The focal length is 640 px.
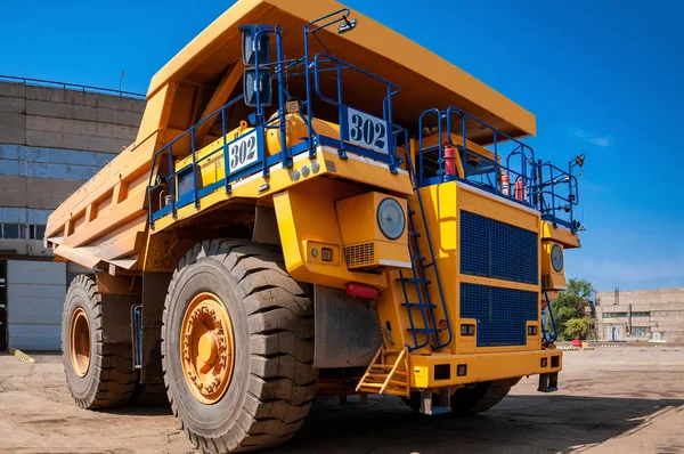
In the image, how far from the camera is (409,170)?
607 centimetres

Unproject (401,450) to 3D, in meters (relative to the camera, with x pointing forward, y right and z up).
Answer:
(5.35, 0.50, -1.85)

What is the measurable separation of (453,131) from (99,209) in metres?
4.69

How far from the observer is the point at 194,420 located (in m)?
5.39

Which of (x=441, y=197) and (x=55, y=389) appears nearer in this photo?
(x=441, y=197)

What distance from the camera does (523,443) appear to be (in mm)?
5684

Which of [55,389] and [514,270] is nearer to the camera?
[514,270]

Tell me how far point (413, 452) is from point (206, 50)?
3886mm

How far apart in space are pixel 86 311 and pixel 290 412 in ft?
15.7

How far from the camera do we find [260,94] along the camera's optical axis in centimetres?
471

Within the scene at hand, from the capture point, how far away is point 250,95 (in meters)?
4.77

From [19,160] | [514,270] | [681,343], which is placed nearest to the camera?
[514,270]

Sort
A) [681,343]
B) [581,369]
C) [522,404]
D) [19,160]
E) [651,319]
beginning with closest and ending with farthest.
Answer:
[522,404] → [581,369] → [19,160] → [681,343] → [651,319]

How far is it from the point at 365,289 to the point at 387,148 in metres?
1.12

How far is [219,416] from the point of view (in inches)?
200

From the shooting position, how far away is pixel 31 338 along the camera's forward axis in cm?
2328

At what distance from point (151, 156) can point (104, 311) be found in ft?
8.08

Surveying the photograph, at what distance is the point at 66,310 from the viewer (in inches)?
364

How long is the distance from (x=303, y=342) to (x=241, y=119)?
269 cm

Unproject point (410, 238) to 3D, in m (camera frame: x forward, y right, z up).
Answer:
(5.42, 0.58, -0.10)

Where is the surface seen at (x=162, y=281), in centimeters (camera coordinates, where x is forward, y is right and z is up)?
(703, -196, -59)

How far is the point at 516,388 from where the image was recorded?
1077cm

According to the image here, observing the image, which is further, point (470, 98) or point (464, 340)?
point (470, 98)
